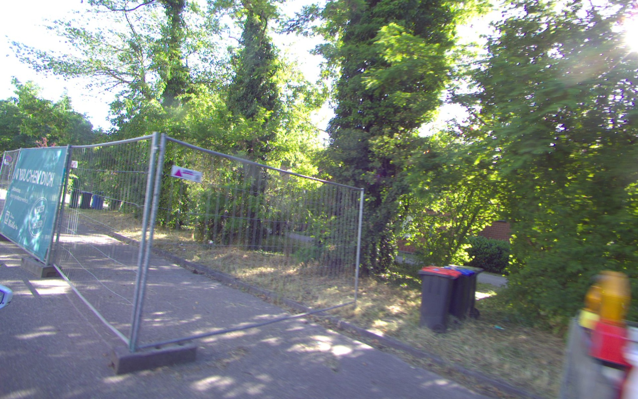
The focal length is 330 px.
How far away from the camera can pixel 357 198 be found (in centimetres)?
744

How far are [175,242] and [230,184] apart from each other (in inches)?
99.5

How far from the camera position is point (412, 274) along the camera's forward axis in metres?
10.2

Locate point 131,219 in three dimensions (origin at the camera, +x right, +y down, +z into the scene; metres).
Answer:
(-8.29, 0.48, 14.35)

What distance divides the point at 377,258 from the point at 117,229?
9.19 m

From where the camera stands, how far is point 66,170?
5127 millimetres

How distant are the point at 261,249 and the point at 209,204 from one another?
2.76m

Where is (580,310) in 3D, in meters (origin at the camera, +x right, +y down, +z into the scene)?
(3.59, 1.35, 4.52)

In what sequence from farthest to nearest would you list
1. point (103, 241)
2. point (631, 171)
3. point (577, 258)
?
point (103, 241) → point (577, 258) → point (631, 171)

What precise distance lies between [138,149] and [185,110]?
2.29m

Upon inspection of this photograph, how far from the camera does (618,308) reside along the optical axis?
14.8 ft

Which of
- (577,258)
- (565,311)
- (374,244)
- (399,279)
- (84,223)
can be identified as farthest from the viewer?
(84,223)

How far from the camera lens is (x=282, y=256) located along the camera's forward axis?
1005 cm

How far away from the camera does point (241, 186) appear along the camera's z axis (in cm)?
939

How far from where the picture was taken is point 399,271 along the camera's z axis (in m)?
10.1

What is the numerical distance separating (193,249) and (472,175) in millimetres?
7162

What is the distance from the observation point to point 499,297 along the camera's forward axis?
29.3 ft

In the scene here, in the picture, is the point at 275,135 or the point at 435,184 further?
the point at 275,135

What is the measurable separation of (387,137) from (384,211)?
59.8 inches

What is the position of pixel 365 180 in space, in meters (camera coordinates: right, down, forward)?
(0.96, -0.58, 7.03)

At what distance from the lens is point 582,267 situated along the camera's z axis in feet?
14.5

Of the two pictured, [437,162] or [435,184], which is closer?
[437,162]

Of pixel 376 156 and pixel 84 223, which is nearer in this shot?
pixel 376 156
